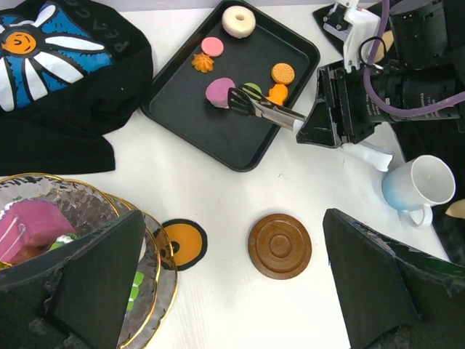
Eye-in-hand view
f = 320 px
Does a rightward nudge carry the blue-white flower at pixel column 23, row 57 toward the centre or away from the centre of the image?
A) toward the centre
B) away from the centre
A

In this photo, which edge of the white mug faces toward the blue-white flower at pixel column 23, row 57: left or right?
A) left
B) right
A

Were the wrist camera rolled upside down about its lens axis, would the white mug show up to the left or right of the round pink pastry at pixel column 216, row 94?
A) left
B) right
A

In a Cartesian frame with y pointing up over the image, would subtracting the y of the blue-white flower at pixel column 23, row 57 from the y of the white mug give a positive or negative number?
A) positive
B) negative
B

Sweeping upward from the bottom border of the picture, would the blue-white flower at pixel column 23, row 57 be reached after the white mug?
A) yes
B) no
A

